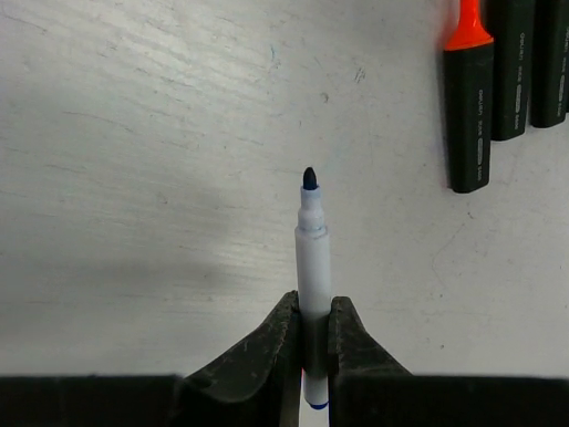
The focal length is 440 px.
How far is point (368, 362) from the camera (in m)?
0.088
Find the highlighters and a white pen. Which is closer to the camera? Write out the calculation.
Highlighters: pixel (471, 108), depth ≈ 21.4 cm
White pen: pixel (313, 247), depth ≈ 11.5 cm
Compare the depths: 11.5 < 21.4
Answer: white pen
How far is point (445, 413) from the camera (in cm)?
3.3
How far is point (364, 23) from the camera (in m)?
0.184
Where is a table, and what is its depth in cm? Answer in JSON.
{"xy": [122, 120], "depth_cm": 14.8}
